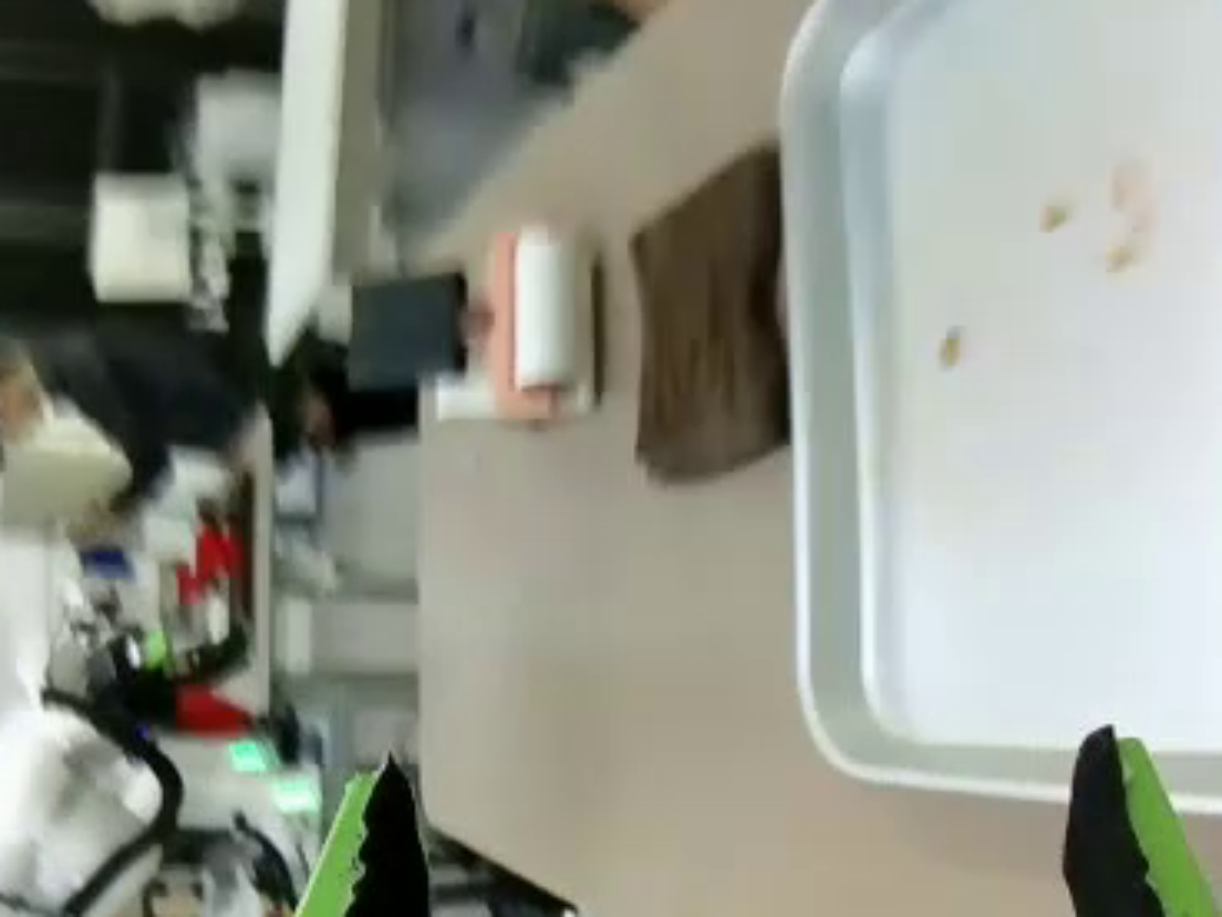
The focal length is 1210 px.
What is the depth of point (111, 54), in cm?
602.6
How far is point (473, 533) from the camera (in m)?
1.06
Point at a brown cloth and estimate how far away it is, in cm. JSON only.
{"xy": [702, 257], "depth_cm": 67.0}
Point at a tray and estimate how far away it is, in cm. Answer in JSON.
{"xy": [1107, 466], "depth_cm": 38.7}
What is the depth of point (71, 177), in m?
6.06
